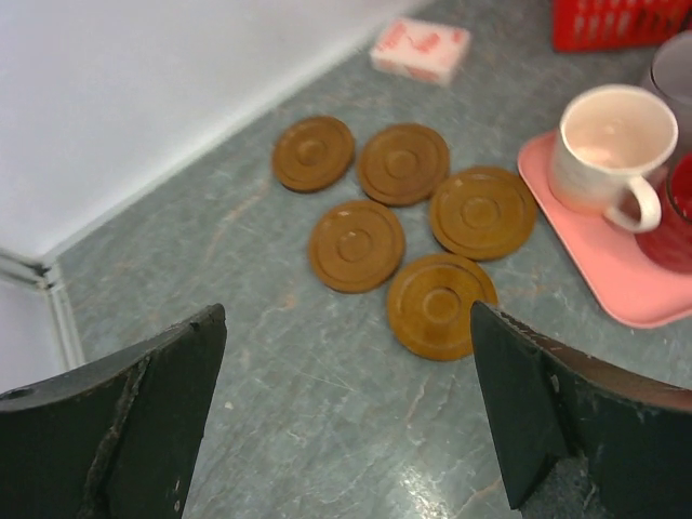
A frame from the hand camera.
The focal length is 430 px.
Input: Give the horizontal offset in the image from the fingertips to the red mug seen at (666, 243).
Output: 27.2 centimetres to the right.
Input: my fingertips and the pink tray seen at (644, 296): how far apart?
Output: ~35.5 centimetres.
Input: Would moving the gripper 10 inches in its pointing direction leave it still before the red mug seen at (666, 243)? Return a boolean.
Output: False
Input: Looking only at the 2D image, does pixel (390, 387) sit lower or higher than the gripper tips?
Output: Lower.
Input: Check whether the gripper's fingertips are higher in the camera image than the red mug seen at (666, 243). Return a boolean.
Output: False.
